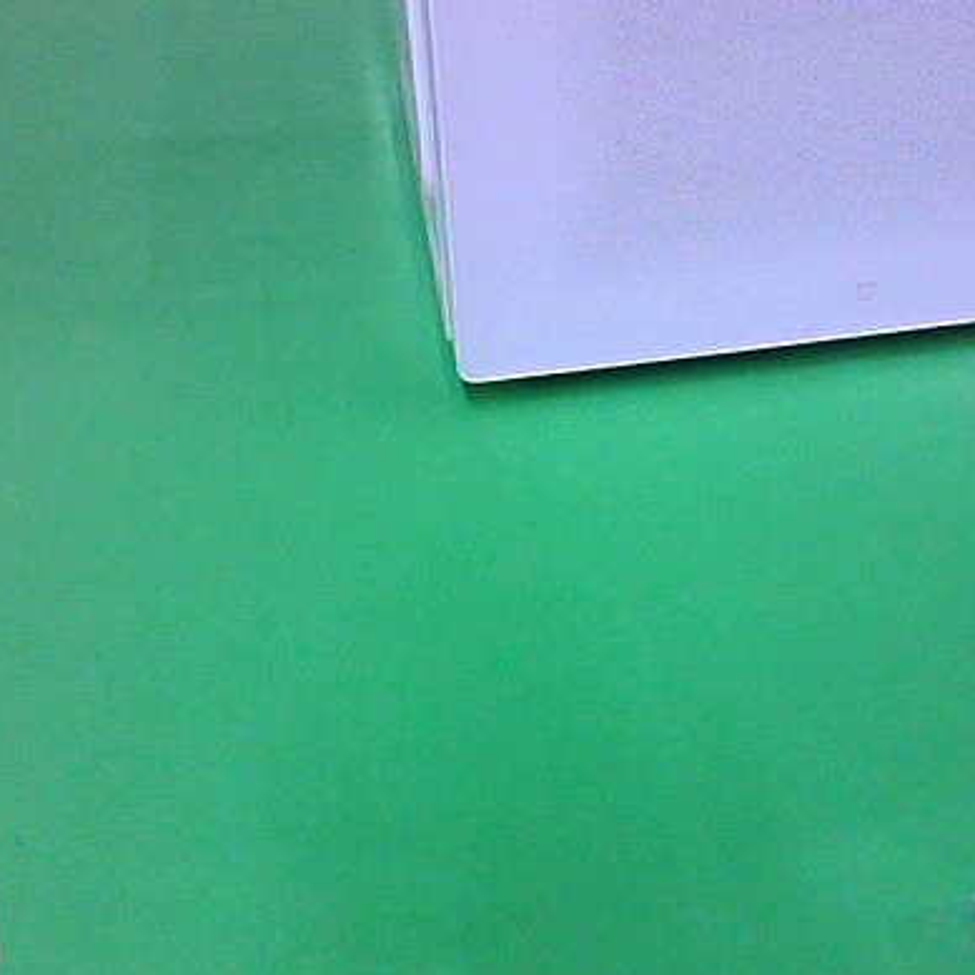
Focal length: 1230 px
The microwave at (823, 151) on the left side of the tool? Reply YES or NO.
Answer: NO
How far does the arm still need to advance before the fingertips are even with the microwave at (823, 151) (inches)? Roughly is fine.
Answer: about 15in
